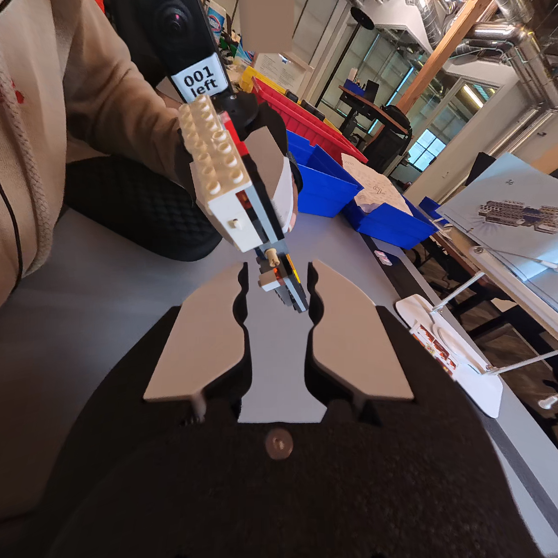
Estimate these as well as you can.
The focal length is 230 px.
> Does the spot at pixel [383, 22] lie beyond 10 meters of the camera?
no
> How far away from the viewer does the spot at pixel [288, 243] sit (m)? A rough figure will do. Tell me briefly.
About 0.4 meters.
> How far apart, point to point, are the spot at pixel [548, 16] and the spot at pixel [547, 120] (m)? A rough figure will do. Tell me briefly.
Estimated: 1.3 meters.
> What is the depth value of the spot at pixel [173, 255] (m)? A rough figure will do. Tell me briefly.
Looks like 0.3 meters.
> Tell me the distance from the camera to the spot at pixel [548, 16]. [m] A rough figure will do. Tell me briefly.
Roughly 2.9 meters from the viewpoint.
> Between the spot at pixel [109, 440] and the spot at pixel [547, 120], which is at greater depth? Answer in a sentence.
The spot at pixel [547, 120], it's more distant.
> What's the distance between the spot at pixel [109, 440] and the spot at pixel [383, 22] (m)? A rough figure will do. Tell me briefly.
About 7.2 meters apart.
